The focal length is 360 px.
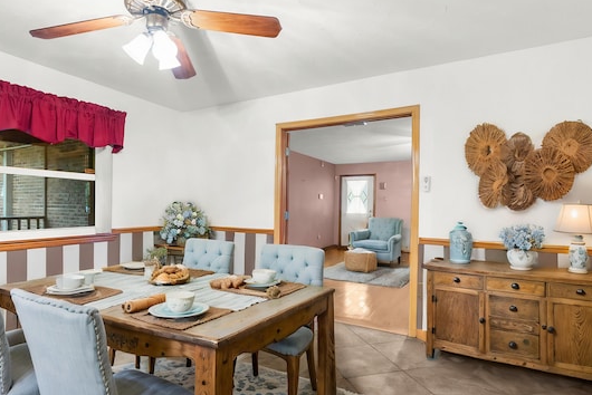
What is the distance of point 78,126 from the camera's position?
3.34 metres

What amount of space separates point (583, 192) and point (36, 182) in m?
4.62

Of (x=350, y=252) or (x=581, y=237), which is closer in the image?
(x=581, y=237)

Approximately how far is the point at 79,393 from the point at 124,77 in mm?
3124

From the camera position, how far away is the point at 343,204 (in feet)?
31.9

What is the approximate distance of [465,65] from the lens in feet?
10.4

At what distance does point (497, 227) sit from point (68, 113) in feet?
12.9

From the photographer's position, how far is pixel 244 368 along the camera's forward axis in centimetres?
255

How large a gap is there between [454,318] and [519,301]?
17.9 inches

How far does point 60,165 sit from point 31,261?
98 centimetres

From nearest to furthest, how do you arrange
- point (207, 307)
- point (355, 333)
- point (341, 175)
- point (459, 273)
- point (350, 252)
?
point (207, 307), point (459, 273), point (355, 333), point (350, 252), point (341, 175)

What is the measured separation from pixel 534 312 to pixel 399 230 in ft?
16.6

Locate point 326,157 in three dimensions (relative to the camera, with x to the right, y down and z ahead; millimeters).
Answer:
(709, -935, 8597)

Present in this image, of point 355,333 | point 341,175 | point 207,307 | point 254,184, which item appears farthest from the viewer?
point 341,175

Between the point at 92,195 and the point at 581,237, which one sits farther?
the point at 92,195

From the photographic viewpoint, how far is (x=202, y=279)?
217 cm

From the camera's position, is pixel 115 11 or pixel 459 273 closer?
pixel 115 11

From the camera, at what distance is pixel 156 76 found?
3429mm

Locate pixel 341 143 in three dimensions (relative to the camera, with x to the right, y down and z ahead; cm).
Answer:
(82, -99, 668)

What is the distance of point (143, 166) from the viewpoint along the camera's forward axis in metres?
4.13

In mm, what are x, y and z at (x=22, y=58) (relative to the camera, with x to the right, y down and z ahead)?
(-2358, -1197, 2962)

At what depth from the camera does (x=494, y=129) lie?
3.03 meters

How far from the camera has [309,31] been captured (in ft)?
8.50
